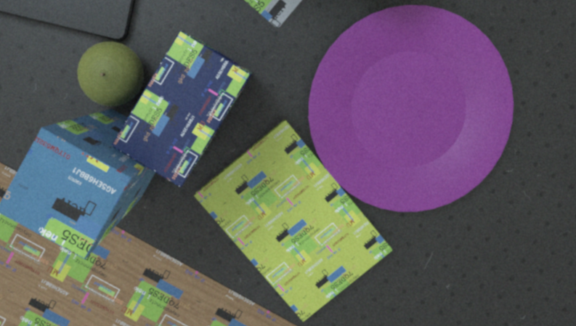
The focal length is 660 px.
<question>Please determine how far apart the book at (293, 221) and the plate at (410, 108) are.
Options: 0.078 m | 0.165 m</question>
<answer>0.165 m</answer>
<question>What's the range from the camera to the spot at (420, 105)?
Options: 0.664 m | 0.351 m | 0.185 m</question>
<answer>0.664 m</answer>
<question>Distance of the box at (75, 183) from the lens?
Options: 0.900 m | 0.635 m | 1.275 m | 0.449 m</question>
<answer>0.449 m</answer>
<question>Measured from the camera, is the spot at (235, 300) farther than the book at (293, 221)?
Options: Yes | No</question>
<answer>Yes</answer>
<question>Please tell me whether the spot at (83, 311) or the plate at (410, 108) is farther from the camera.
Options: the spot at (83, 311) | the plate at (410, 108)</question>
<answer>the spot at (83, 311)</answer>
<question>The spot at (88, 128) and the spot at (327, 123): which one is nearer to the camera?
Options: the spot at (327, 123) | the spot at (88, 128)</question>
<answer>the spot at (88, 128)</answer>
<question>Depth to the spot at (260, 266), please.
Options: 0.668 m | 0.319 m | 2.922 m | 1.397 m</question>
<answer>0.668 m</answer>
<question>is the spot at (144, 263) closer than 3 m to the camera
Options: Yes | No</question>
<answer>Yes</answer>
